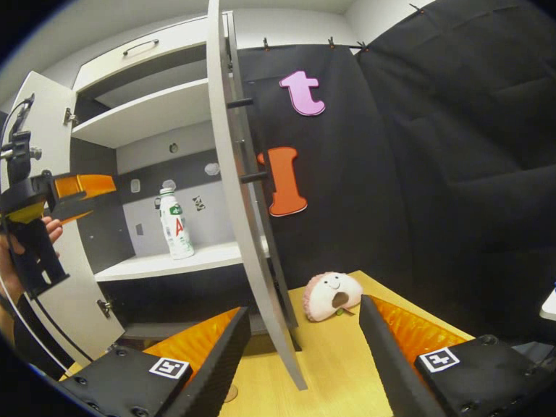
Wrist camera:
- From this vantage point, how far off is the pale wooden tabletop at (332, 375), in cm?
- Estimated at 42 cm.
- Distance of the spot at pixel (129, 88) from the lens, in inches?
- Its depth is about 22 in.
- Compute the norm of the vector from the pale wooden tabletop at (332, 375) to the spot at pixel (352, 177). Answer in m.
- Just about 0.88 m.
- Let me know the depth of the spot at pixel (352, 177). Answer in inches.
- It's 39 in away.
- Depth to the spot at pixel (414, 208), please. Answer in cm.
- It's 93 cm away.
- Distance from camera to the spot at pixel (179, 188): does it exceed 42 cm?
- Yes.
